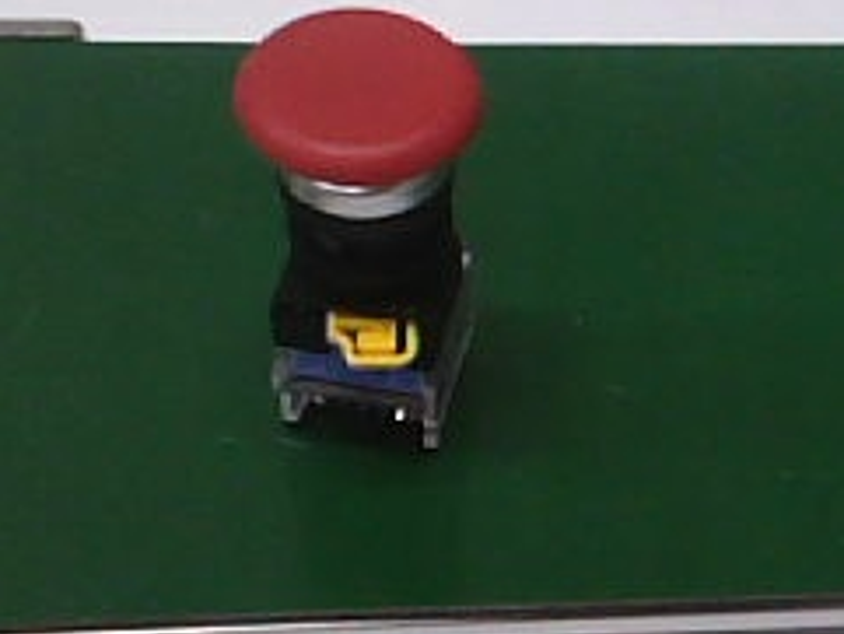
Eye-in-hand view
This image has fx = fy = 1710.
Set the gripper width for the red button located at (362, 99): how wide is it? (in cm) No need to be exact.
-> 4cm.
